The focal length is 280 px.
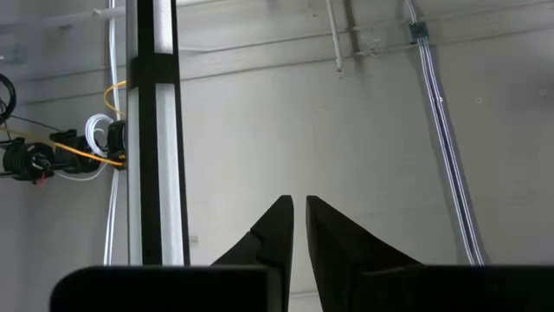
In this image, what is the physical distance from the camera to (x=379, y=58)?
0.382 metres

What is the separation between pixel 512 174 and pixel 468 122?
0.081 m

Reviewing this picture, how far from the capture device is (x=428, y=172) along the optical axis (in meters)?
0.353

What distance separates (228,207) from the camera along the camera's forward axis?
1.206 feet

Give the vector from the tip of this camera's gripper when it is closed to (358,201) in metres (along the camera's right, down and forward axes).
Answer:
(0.094, 0.037, 0.245)

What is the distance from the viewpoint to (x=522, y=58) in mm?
365

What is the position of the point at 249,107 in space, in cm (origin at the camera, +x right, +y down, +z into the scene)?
(-3.7, -7.0, 38.8)

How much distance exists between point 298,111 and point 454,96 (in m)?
0.206

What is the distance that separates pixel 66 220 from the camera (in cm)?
40.7

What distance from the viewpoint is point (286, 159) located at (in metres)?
0.371

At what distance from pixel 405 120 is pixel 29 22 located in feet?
2.023

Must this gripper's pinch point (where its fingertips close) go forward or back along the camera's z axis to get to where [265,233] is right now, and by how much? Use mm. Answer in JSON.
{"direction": "back", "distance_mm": 36}

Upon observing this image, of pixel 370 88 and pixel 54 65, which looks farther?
pixel 54 65

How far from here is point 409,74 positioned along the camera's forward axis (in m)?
0.375

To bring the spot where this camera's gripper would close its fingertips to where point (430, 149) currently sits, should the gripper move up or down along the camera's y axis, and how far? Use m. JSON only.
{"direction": "up", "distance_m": 0.029}

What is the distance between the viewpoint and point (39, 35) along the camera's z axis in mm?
460

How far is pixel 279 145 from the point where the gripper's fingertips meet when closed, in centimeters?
26.8

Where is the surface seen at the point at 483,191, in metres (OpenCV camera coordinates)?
(0.256, 0.042, 0.343)

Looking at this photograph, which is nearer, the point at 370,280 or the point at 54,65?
the point at 370,280

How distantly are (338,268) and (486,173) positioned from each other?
36.9 centimetres

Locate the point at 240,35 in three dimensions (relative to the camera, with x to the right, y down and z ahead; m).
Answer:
(-0.053, -0.179, 0.409)

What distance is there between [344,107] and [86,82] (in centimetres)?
39.6

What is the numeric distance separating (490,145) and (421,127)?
8.6 centimetres

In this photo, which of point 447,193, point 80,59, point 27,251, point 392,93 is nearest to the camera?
point 447,193

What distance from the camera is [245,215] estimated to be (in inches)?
14.32

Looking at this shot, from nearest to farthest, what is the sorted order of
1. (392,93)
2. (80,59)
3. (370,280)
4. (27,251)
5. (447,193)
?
(370,280) < (447,193) < (392,93) < (27,251) < (80,59)

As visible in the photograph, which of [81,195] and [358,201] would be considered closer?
[358,201]
